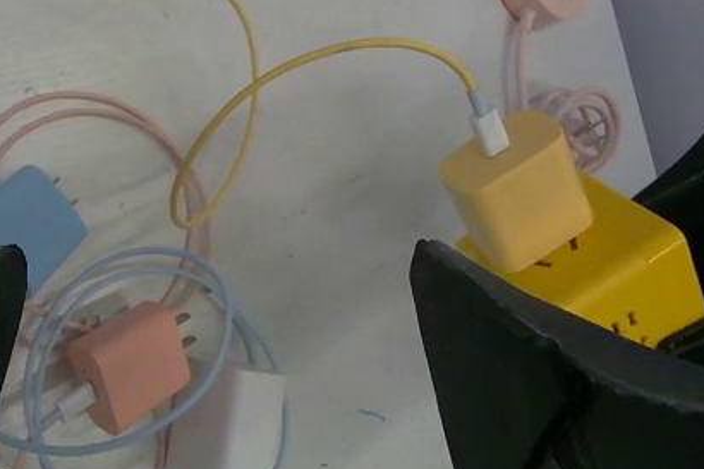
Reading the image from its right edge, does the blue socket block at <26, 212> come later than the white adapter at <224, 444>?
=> Yes.
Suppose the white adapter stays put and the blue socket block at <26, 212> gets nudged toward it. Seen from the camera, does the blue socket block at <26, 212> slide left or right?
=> Right.
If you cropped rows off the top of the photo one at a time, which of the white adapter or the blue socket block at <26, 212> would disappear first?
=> The blue socket block.
